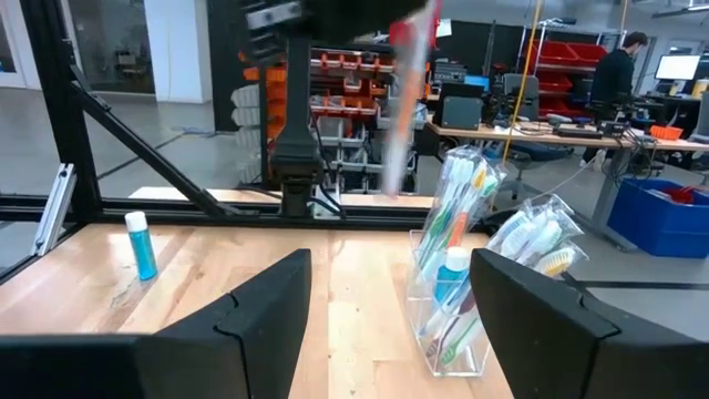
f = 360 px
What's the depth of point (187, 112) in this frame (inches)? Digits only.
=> 196.1
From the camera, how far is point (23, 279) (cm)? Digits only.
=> 46.5
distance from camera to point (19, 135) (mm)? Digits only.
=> 3666
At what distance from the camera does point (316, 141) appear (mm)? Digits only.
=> 606
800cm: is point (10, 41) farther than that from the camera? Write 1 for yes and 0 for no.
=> 0
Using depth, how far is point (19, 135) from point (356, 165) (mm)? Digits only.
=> 3799
